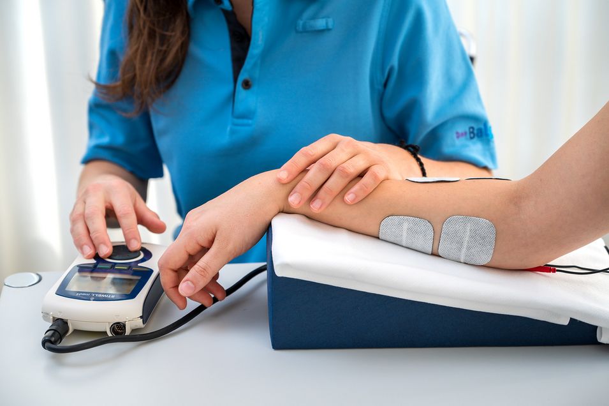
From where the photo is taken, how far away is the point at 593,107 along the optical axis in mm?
2014

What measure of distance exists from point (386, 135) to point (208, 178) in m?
0.35

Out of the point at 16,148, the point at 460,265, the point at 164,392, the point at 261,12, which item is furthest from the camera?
the point at 16,148

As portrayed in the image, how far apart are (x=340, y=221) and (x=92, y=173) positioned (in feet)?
1.89

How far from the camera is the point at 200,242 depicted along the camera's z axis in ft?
1.97

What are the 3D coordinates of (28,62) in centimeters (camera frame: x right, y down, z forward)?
(-85, -43, 161)

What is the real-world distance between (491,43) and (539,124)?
0.37 metres

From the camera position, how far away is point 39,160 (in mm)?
1679

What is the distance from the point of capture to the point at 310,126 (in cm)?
91

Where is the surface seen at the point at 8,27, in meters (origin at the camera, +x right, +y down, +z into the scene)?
(-0.89, -0.53, 1.57)

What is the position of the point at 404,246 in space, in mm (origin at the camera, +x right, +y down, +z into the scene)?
(113, 49, 591)

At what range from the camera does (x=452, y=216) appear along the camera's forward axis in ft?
1.89

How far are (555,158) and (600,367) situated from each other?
0.70ft

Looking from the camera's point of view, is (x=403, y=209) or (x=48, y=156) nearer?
(x=403, y=209)

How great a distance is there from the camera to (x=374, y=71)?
930 mm

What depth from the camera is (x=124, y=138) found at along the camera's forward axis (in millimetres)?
1031

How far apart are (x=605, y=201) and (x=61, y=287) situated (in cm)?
58

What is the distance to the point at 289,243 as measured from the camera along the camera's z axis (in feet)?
1.73

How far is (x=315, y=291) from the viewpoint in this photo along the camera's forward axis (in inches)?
20.7

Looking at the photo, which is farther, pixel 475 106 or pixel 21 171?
pixel 21 171

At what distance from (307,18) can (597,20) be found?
153 centimetres

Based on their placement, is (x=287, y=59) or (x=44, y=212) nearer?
(x=287, y=59)

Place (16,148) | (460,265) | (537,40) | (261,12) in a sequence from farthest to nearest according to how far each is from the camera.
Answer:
(537,40), (16,148), (261,12), (460,265)
